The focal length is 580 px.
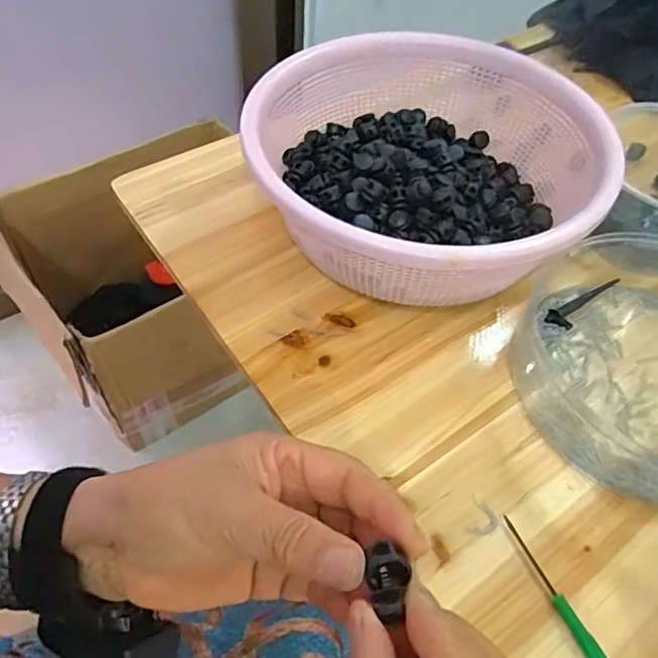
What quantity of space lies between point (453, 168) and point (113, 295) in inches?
41.36

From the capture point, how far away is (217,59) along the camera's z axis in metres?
1.362

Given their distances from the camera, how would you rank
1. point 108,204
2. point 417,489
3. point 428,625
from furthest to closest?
point 108,204 → point 417,489 → point 428,625

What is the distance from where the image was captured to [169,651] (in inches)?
10.84

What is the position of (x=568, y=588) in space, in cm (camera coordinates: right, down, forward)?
(14.0, 15.1, 33.9)

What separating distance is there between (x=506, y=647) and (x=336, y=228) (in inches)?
10.23

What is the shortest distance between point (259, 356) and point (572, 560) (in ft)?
0.799

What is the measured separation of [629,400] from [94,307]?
1.197 m

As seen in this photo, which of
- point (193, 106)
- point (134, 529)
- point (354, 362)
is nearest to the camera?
point (134, 529)

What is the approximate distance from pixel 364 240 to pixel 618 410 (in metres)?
0.216

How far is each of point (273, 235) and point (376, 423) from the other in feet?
0.658

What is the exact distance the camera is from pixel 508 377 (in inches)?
16.80

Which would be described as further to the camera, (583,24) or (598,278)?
(583,24)

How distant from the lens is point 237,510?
0.225 meters

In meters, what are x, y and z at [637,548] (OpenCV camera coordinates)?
(0.187, 0.133, 0.354)

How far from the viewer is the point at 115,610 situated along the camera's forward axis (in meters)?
0.267

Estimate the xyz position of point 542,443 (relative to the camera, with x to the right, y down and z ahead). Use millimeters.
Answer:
(145, 78, 395)

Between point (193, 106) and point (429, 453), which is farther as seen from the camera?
point (193, 106)

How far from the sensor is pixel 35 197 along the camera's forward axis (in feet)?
3.732

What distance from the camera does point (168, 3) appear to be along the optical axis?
1162mm

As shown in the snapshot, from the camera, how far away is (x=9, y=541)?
25.5cm

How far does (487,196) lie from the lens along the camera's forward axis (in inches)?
18.94
